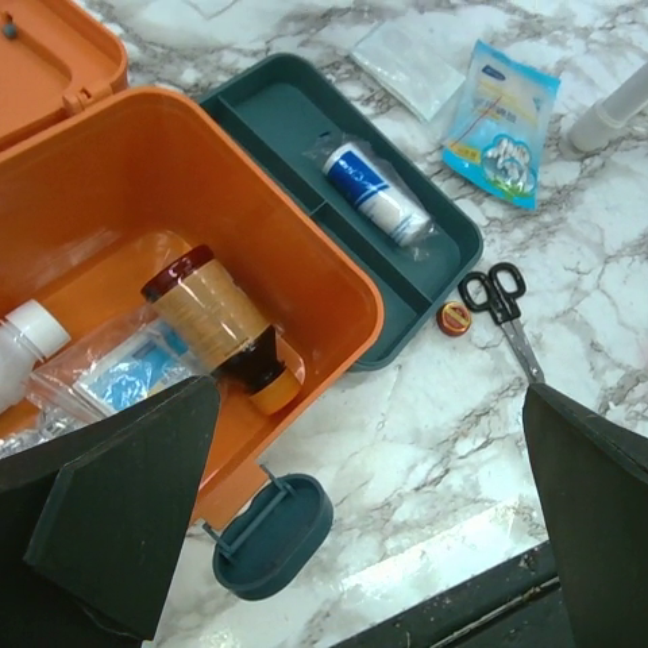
How far must the jaws travel forward to reach the level of the blister packet at x=504, y=123? A rough figure will do. Use a full sentence.
Counting only the direction the gripper points, the blister packet at x=504, y=123 is ahead of the jaw tips by 36 centimetres.
Along the gripper's forward direction, how far do the fingertips have left to the tube at x=375, y=196? A rough figure will do. Use a full sentence.
Moving straight along its axis, the tool tip reaches the level of the tube at x=375, y=196 after 24 centimetres.
How far do I shift left or right to line up with the small cap at x=455, y=317? A rough figure will do. Use a full sentence.
The arm's lateral step to align the jaws with the small cap at x=455, y=317 is 6 centimetres to the right.
Are my fingertips within 46 centimetres of the bag at x=101, y=377? Return a boolean.
True
Suppose you drive the end effector forward by 80 centimetres. Would you still come up short of the flat pouch at x=409, y=61? Return a boolean.
False
Am I closer to the bottle at x=223, y=332 or to the tray at x=277, y=128? Use a full sentence.
Considering the bottle at x=223, y=332 and the tray at x=277, y=128, the one nearest the gripper tips turns out to be the bottle.
Gripper aimed at the flat pouch at x=409, y=61, within 5 centimetres? Return a boolean.
False
